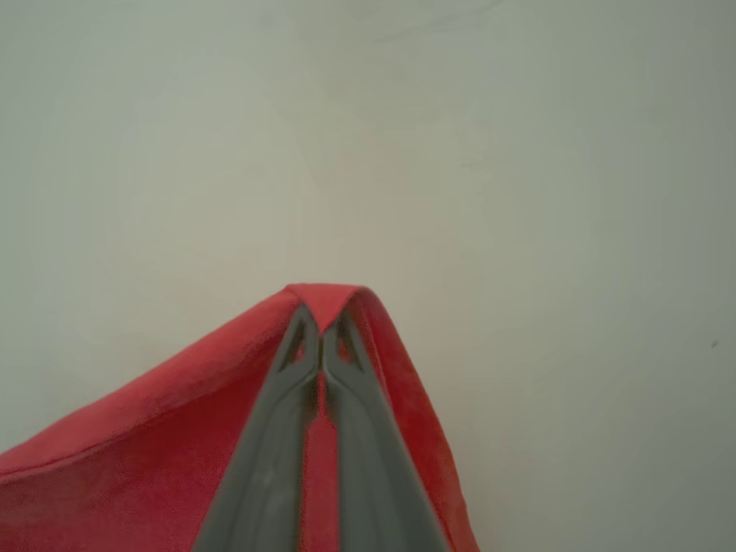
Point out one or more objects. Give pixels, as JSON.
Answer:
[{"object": "garment", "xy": [151, 444]}]

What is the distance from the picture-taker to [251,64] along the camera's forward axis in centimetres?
32.2

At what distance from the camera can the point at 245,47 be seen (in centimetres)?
32.2

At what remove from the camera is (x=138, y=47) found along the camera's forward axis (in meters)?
0.33

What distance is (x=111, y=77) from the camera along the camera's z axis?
33.1 centimetres

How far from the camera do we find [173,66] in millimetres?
329
